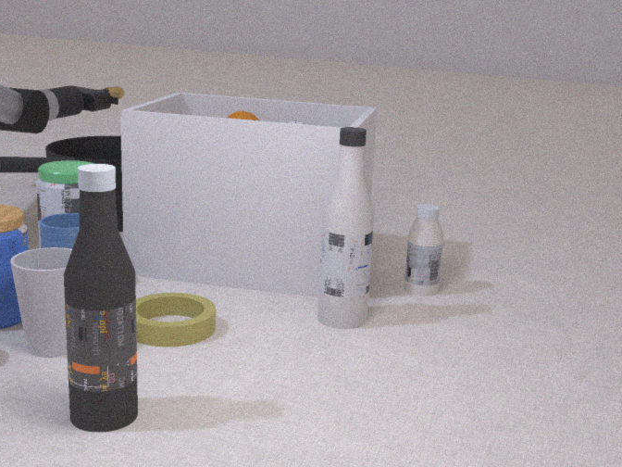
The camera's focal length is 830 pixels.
[request] Estimate the camera's range to the bottle seen at 346,238. Report lengths in meters. Roughly is fine.
[reply] 0.94
[request] What's the range from the camera to the cup seen at 42,298, in meters? Roughly is fine.
[reply] 0.84
[request] If you measured from the camera, would the spot at 327,270 or the spot at 376,241 be closer?
[reply] spot at 327,270
[request] hey which is further back, the spot at 306,455 or the spot at 154,289
[reply] spot at 154,289
[request] How far is the bottle seen at 346,238 located from the spot at 329,208, in meters? Roughly is fine.
[reply] 0.04
[request] Distance of the spot at 478,432 from camera < 2 m? Reply YES or NO.
[reply] YES
[request] How far is the spot at 308,207 from where the picture was taken, in meters? Roughly is fine.
[reply] 1.04
[request] Tell me the distance between the camera and the spot at 329,208. Report lengths in meters. Roughly is fine.
[reply] 0.94
